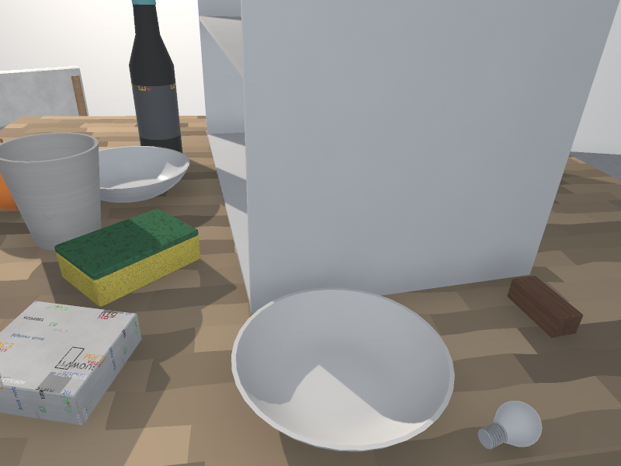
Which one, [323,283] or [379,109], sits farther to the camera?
[323,283]

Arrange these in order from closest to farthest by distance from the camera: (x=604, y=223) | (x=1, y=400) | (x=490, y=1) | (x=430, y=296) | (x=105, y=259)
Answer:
(x=1, y=400)
(x=490, y=1)
(x=105, y=259)
(x=430, y=296)
(x=604, y=223)

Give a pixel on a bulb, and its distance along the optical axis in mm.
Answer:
(512, 426), 268 mm

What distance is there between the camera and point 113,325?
1.063ft

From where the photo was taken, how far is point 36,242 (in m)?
0.460

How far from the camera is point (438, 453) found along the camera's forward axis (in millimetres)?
274

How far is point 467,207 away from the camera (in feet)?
1.280

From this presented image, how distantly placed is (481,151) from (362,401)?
21.6 centimetres

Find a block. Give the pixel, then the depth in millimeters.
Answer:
(544, 306), 373 millimeters

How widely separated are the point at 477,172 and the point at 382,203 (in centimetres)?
8.5

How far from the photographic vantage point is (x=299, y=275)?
1.235 ft

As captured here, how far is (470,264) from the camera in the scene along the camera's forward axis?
423mm

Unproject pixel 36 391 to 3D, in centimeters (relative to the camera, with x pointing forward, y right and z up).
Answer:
(27.1, -16.4, -9.5)

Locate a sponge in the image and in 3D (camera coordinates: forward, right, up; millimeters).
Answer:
(127, 255), at (391, -158, -20)

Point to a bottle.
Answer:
(153, 81)

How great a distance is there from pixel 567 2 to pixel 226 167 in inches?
18.24

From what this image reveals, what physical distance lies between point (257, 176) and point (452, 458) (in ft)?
0.726

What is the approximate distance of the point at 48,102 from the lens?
1580 mm

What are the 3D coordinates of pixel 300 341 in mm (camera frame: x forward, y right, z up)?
(346, -7, -83)

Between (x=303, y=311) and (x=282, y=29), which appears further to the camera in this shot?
(x=303, y=311)

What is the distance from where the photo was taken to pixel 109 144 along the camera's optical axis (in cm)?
75.1
